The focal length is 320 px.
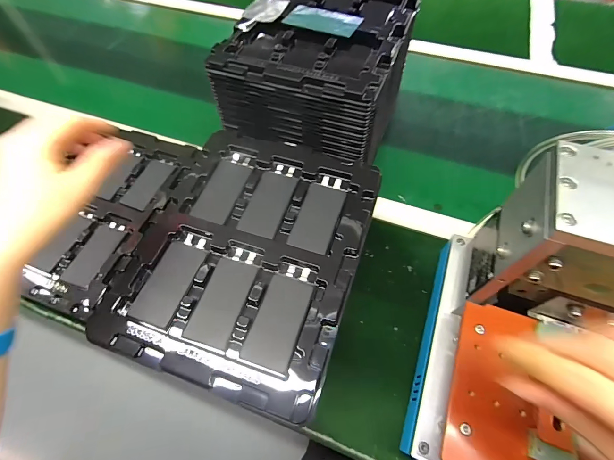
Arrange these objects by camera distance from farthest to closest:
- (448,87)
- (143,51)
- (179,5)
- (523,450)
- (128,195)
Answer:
(179,5), (143,51), (448,87), (128,195), (523,450)

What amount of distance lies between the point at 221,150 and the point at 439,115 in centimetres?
42.2

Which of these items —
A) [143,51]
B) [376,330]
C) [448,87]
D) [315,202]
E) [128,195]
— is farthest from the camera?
[143,51]

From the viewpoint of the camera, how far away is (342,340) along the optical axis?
1.318ft

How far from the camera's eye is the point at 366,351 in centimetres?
39.2

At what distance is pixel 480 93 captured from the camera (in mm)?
646

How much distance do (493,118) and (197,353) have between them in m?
0.638

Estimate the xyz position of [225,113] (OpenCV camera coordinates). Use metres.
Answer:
(-0.112, -0.160, 0.439)

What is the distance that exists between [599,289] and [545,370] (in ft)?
0.359

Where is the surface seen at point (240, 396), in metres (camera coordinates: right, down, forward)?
(-0.055, 0.137, 0.262)

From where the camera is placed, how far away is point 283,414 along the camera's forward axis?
25.2 centimetres

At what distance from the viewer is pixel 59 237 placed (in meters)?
0.423

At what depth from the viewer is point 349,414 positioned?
14.34 inches

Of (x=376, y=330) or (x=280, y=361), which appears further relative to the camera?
(x=376, y=330)

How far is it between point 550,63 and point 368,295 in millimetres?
656

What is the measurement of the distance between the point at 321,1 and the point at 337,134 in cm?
24.0

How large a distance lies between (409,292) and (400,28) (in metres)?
0.353

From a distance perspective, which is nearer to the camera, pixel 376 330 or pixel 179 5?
pixel 376 330

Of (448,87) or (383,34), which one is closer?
(383,34)

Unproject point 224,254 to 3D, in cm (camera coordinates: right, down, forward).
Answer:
(-8.6, 2.5, 33.4)

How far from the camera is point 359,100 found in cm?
35.6

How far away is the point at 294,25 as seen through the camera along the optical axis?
434mm

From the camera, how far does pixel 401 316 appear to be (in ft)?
1.355
